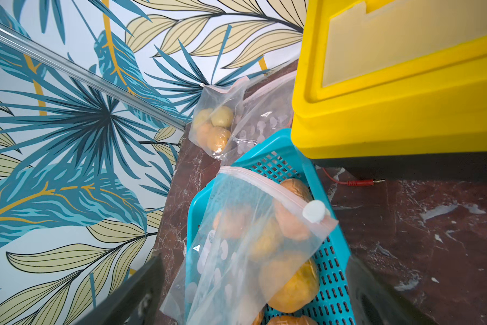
To be level with the red lead at (361, 183), the gripper must still advance 16.1 cm.
To center on the red lead at (361, 183), the arm must translate right.
